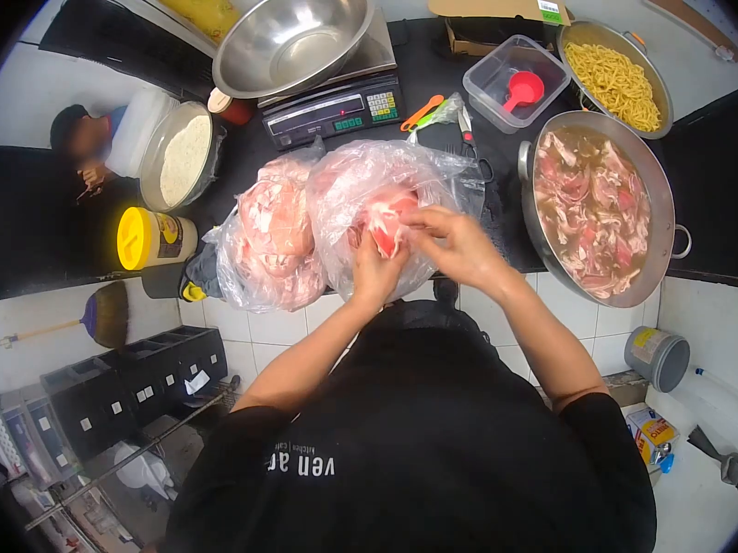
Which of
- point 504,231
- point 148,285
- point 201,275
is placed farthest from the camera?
point 148,285

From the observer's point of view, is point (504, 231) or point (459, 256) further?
point (504, 231)

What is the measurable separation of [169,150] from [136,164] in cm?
12.7

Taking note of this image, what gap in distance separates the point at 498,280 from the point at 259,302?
44.5cm

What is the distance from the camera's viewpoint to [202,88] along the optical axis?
0.544 metres

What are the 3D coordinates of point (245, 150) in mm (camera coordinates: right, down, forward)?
(-348, -351, 681)

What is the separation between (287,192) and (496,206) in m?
0.450

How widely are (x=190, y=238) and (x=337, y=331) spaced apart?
62.7 centimetres

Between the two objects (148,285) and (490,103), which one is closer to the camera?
(490,103)

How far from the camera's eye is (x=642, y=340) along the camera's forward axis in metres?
0.995

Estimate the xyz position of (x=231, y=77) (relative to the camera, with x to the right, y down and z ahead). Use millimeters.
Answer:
(-324, -460, 474)

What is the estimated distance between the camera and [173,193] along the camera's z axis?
0.725 m

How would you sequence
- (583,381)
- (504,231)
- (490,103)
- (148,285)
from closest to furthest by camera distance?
(583,381)
(490,103)
(504,231)
(148,285)

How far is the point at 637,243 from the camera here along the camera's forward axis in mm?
401

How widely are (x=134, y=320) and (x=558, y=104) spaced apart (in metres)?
2.235

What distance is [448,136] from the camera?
572 mm

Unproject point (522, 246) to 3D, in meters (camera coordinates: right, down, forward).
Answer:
(0.352, -0.071, 0.583)

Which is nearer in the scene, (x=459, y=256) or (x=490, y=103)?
(x=459, y=256)

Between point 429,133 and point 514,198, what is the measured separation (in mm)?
245

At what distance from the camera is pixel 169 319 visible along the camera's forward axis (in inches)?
66.79

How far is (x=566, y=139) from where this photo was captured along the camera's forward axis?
1.398 ft

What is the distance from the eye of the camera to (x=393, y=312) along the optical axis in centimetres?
44.9

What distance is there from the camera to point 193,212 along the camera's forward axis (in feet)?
2.381
